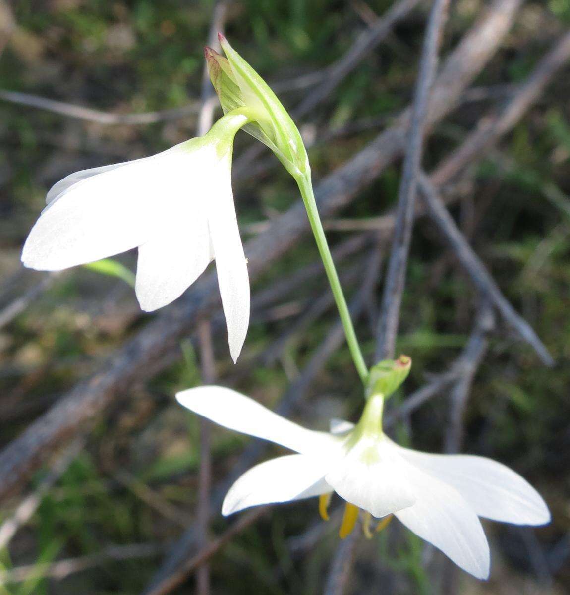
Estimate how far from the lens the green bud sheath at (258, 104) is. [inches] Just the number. 3.1
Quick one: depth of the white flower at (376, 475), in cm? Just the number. 8.0
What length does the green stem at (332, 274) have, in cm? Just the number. 2.0
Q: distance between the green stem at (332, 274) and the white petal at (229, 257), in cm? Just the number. 1.3
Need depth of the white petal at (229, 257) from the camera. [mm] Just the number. 73
